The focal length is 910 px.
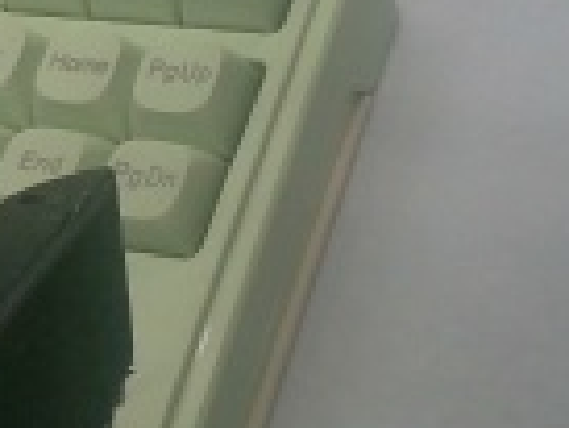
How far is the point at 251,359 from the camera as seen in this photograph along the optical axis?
14.4 cm

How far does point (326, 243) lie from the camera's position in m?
0.173

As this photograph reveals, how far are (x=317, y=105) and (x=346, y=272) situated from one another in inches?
1.26

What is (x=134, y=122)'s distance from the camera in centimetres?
15.3

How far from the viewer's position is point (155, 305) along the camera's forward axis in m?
0.138

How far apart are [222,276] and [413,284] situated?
4.2 cm

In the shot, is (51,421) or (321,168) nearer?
(51,421)

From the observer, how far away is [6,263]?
0.080 meters

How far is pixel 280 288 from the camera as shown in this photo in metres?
0.153

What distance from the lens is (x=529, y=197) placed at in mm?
170

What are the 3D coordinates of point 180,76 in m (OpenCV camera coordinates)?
(-0.017, -0.022, 0.151)

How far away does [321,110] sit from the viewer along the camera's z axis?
164 millimetres

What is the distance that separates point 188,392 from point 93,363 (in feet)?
0.140

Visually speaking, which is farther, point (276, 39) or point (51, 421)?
point (276, 39)

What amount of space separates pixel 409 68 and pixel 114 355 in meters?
0.117

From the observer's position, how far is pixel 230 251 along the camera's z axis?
0.467 feet

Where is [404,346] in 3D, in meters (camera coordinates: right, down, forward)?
(0.022, 0.024, 0.159)

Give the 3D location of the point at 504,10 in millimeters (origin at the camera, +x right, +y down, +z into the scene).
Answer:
(49, -45, 196)

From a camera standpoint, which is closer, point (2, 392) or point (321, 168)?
point (2, 392)

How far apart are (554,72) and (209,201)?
82 mm
